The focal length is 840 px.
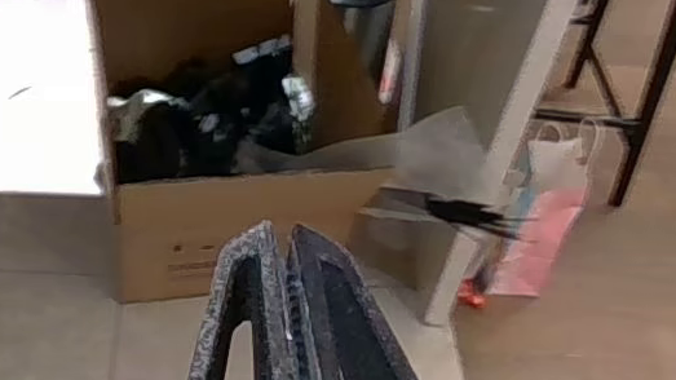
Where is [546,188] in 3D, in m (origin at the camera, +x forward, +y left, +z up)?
(1.409, -0.323, 0.000)

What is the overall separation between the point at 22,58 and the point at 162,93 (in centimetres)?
42.8

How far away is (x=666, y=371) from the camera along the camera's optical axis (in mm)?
1516

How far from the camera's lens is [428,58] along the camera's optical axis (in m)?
1.58

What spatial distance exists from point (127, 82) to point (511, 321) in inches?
34.34

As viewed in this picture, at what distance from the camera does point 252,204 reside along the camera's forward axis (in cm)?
127.4

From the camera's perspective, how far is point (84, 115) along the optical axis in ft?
5.75

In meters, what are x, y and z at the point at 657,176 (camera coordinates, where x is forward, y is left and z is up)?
(1.886, -0.658, 0.023)

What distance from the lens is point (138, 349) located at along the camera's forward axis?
136.6 centimetres

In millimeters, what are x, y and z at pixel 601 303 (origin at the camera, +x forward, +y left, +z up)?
(1606, -474, -210)

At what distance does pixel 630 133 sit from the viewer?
1.71 metres

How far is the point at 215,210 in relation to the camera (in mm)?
1272

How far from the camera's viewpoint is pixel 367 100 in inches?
53.79

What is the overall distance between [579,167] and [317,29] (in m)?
0.51

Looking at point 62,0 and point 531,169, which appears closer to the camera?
point 531,169

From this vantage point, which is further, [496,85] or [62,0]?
[62,0]

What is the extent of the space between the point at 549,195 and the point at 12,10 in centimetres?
133.7

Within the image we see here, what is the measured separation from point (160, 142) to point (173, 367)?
44.5 centimetres

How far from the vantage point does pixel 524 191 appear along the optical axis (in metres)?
1.40

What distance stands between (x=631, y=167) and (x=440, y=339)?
555 millimetres
